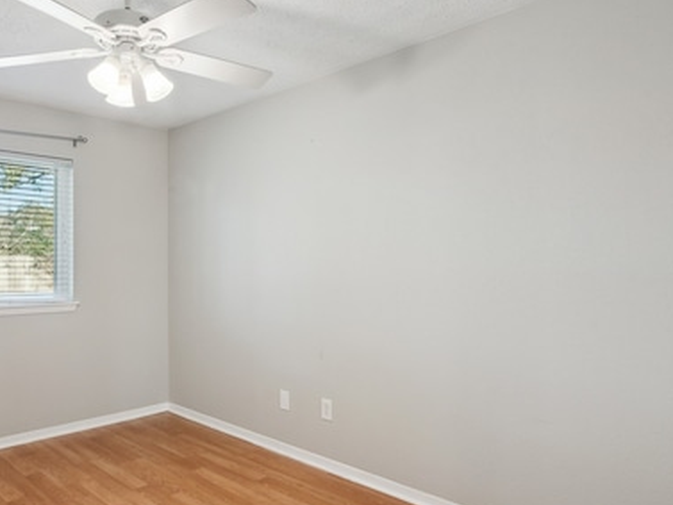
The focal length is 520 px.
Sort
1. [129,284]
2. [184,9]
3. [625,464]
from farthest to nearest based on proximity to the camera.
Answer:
[129,284]
[625,464]
[184,9]

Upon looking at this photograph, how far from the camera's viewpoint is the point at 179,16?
165 cm

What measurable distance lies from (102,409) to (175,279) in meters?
1.20

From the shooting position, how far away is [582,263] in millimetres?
2389

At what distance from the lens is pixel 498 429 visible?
8.51 feet

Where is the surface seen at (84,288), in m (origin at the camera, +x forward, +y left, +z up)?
(3.76, 1.96, -0.28)

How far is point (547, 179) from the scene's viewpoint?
248 cm

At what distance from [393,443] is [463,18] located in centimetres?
222

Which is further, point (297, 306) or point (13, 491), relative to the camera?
point (297, 306)

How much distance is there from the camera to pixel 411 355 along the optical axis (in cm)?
289

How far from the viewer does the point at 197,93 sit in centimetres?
342

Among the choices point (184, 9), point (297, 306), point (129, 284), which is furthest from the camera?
point (129, 284)

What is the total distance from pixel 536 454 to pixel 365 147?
1.79 m

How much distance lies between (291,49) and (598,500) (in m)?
2.56

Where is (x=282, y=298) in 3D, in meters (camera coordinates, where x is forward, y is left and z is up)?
(3.52, 0.39, -0.32)

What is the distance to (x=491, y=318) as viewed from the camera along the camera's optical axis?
2.63 meters

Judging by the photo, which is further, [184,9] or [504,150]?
[504,150]

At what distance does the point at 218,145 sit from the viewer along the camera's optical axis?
3.95m

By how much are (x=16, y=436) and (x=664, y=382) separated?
3.72m

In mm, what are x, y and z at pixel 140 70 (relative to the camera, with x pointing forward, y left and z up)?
(1965, 786, 724)

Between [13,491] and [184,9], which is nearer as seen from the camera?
[184,9]

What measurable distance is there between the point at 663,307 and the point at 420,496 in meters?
1.48

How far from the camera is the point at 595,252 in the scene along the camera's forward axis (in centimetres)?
236
